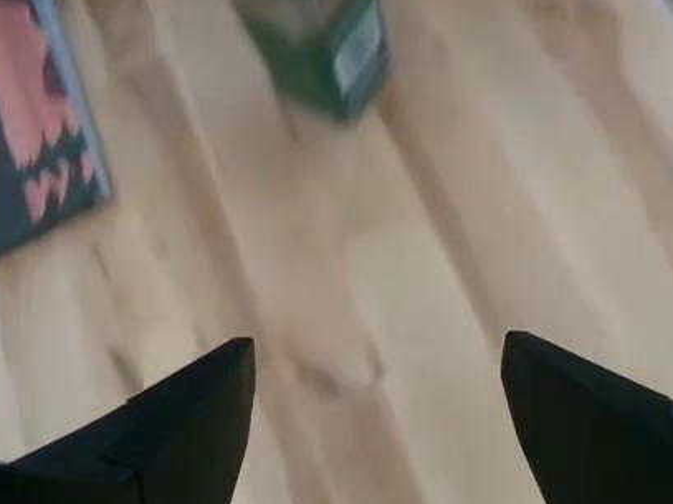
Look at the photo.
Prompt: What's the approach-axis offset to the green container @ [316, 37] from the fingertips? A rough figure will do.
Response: About 12 cm.

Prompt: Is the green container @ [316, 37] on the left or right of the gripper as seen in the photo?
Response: Easy: left.

